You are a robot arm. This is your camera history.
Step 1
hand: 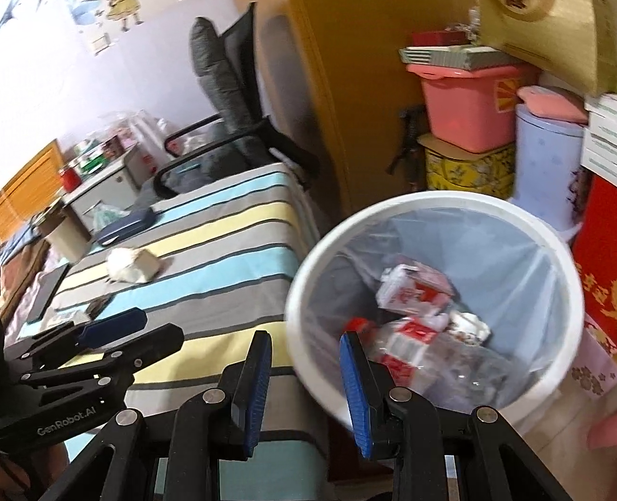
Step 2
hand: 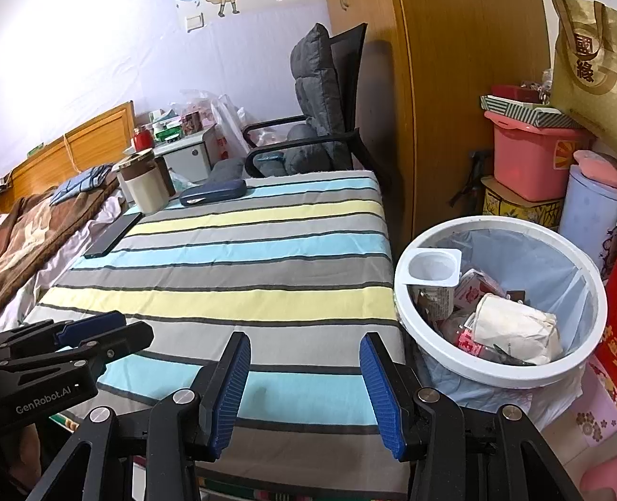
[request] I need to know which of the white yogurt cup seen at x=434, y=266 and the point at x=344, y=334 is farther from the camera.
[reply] white yogurt cup seen at x=434, y=266
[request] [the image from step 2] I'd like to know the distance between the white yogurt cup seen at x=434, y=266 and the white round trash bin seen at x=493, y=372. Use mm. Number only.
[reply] 141
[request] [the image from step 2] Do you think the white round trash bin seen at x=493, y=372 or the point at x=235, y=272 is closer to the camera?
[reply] white round trash bin seen at x=493, y=372
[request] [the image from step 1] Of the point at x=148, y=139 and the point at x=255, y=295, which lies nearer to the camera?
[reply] point at x=255, y=295
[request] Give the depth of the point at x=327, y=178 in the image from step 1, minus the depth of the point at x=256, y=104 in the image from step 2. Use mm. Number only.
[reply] -502
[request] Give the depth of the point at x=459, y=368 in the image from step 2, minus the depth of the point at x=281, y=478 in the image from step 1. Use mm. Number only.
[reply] 45
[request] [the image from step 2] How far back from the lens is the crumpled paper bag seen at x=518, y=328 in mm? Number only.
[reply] 197
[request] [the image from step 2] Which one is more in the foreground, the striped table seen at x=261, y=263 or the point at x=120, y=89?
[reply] striped table seen at x=261, y=263
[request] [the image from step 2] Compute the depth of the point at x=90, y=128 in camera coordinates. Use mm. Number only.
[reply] 1137
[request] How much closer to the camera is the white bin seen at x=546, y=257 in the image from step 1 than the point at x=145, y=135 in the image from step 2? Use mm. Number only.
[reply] 772
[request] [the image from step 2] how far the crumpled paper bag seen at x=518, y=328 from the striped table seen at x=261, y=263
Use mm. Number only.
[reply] 298
